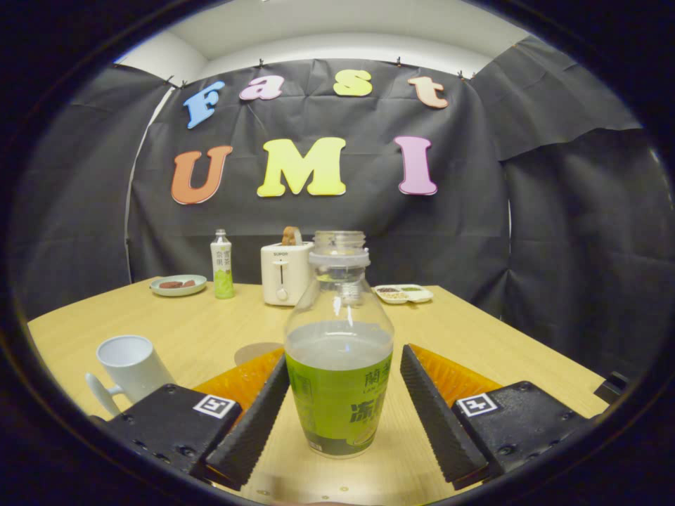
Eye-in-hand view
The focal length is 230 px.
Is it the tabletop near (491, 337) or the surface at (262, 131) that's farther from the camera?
The surface at (262, 131) is further away.
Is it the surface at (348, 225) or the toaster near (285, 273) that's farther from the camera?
The surface at (348, 225) is further away.
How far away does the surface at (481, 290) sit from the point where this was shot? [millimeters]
Maybe 799 mm.
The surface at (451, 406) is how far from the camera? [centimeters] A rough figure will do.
It's about 7 cm away.
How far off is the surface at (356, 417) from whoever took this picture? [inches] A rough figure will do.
Somewhere near 4 in.
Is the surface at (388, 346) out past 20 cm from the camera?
no
